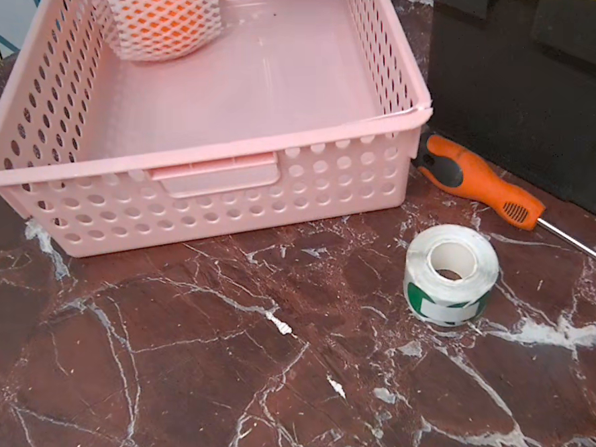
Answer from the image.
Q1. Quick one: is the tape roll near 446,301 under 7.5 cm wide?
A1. yep

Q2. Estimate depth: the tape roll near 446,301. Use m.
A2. 0.257 m

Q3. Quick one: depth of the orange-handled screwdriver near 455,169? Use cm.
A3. 31.3 cm

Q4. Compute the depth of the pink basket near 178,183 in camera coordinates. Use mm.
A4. 260 mm

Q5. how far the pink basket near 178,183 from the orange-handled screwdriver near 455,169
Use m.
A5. 0.181 m

